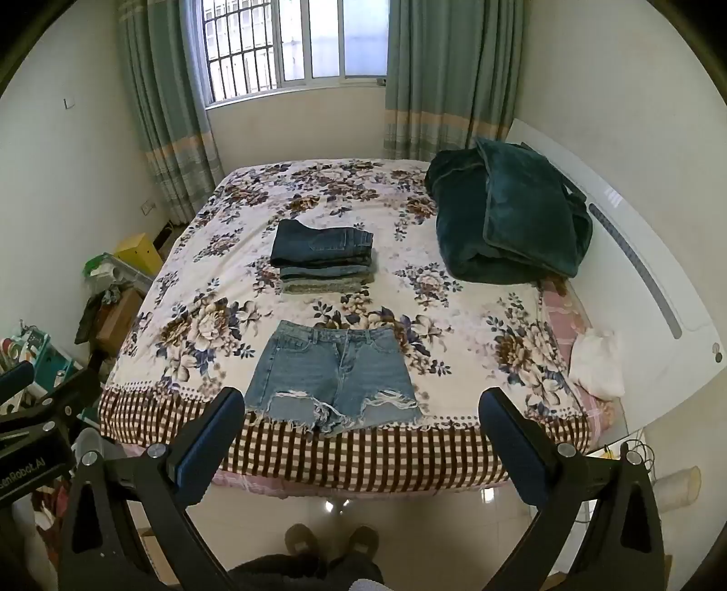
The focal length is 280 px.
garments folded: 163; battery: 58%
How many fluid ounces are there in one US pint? There are 16 US fluid ounces in one US pint.
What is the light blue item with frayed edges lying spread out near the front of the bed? Denim shorts
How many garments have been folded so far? 163 garments
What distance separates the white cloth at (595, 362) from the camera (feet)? 2.4 ft.
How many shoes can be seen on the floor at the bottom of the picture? There are two shoes.
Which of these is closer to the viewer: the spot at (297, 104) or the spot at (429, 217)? The spot at (429, 217).
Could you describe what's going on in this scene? Two dark robot arms reach in from the near edge toward a bed covered with a floral sheet. Clothes are laid out and stacked on the bed, with a folded dark teal blanket to the right. Behind it is a window with green curtains, and someone's legs and shoes are visible at the bottom.
